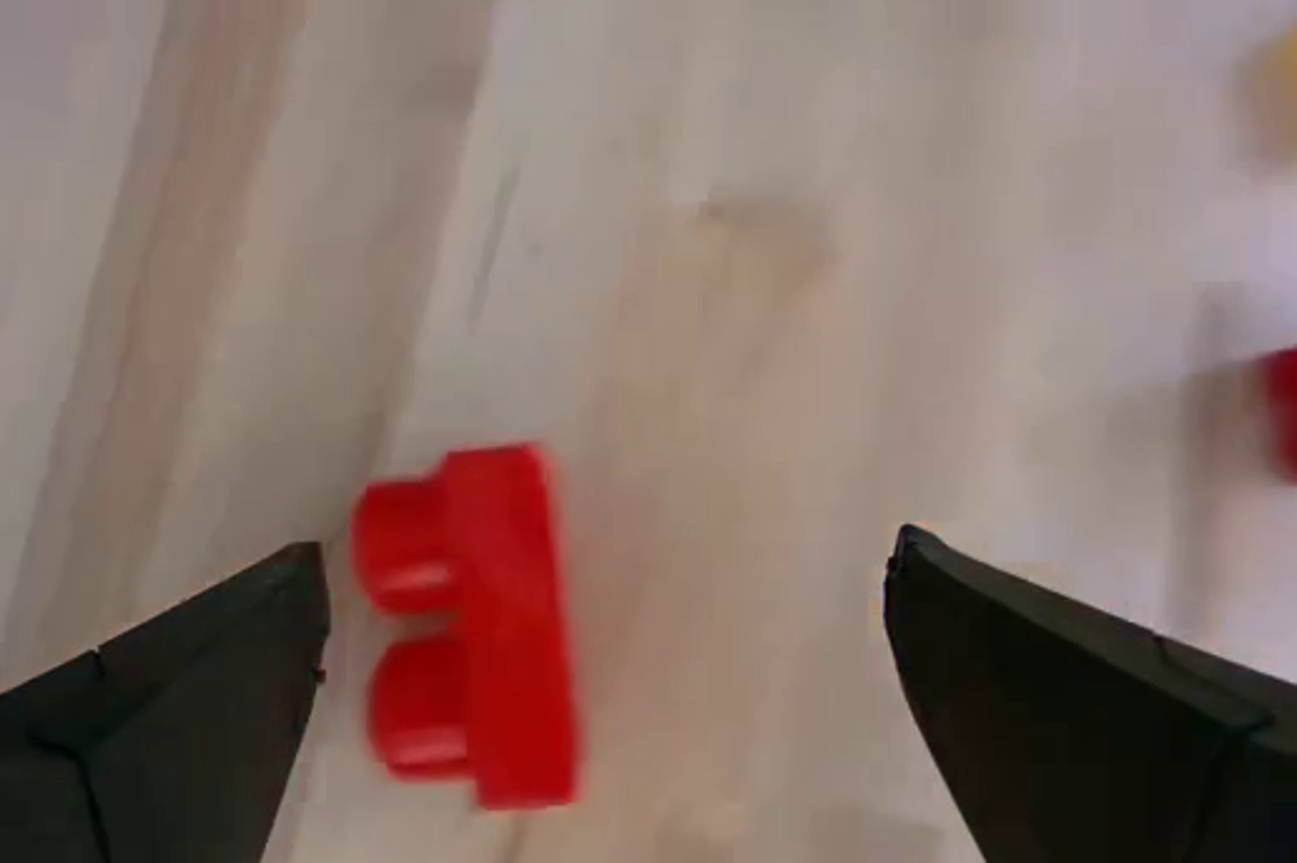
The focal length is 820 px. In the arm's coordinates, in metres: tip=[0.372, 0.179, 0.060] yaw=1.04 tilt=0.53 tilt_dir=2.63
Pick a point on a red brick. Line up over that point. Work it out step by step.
Red brick: pixel (467, 623)
Where the gripper would land: (592, 581)
Gap right in the picture ≈ -0.025 m
Gap up in the picture ≈ -0.007 m
Picture right, in the arm's axes = (cos(yaw), sin(yaw)) = (cos(1.04), sin(1.04)) = (0.506, 0.862)
Picture up, in the arm's axes = (-sin(yaw), cos(yaw)) = (-0.862, 0.506)
Move = gap right * picture right + gap up * picture up = -0.025 * (0.506, 0.862) + (-0.007) * (-0.862, 0.506) = (-0.007, -0.025) m
Goal = tip + move = (0.372, 0.179) + (-0.007, -0.025) = (0.365, 0.154) m
Length of the move = sqrt((-0.007)^2 + (-0.025)^2) = 0.026 m
Lined up already (within 0.02 m)? 0.026 >= 0.02, so no
